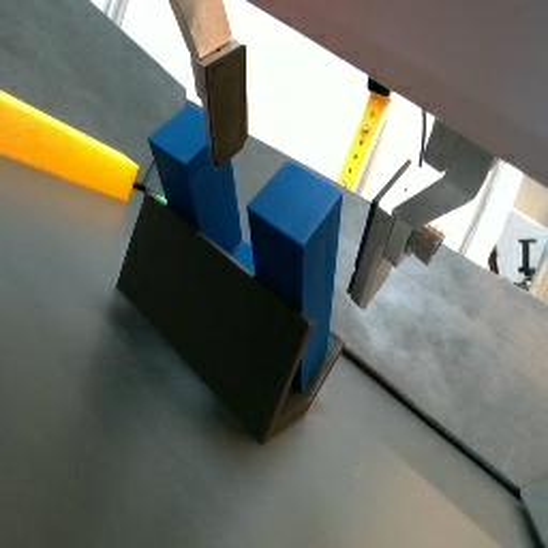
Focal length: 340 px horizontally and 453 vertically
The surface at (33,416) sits 0.102 m from the camera.
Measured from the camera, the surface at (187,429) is 0.135 m away.
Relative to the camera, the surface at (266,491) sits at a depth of 0.131 m.
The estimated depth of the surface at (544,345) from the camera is 0.362 m.
